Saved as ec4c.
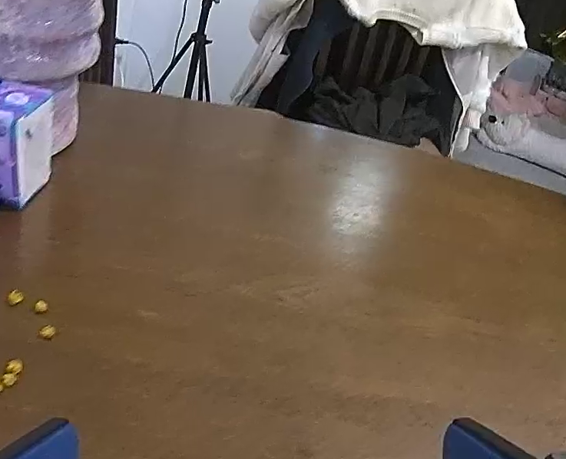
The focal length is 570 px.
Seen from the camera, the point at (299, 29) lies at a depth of 139 cm.
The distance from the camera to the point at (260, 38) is 149 cm.
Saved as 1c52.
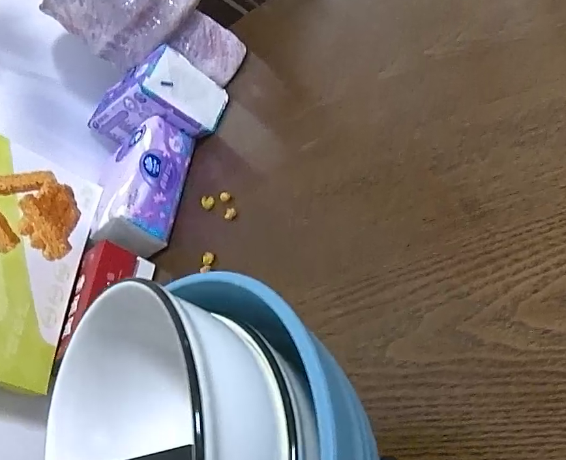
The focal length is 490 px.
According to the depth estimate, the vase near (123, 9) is 48 cm from the camera.
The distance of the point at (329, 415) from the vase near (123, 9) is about 51 cm.
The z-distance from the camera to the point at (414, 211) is 27 cm.
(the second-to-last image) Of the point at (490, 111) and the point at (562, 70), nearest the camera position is the point at (490, 111).
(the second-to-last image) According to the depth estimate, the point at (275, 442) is 38 cm from the camera.
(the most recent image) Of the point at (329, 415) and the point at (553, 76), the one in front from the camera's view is the point at (329, 415).
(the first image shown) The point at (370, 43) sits 145 cm from the camera.
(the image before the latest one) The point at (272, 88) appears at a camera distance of 149 cm.
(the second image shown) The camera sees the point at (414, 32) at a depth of 37 cm.
